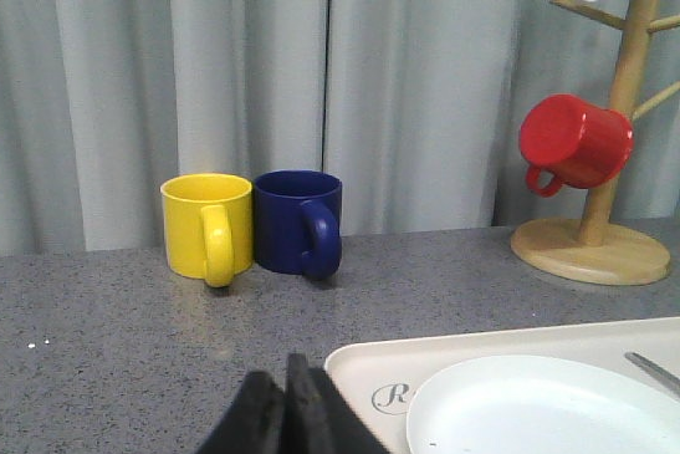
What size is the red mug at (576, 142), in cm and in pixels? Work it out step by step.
Physical size ≈ 8.6 cm
Endpoints: (568, 95), (585, 188)
Size in pixels = √((585 - 568)² + (188 - 95)²) = 95 px
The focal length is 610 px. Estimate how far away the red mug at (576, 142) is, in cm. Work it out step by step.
Depth = focal length · physical size / size in pixels = 610 · 8.6 / 95 = 55.2 cm
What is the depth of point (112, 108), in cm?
60.1
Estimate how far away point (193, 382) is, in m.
0.438
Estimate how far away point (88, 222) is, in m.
0.642
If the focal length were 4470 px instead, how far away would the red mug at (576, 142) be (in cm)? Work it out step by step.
Depth = focal length · physical size / size in pixels = 4470 · 8.6 / 95 = 404.7 cm
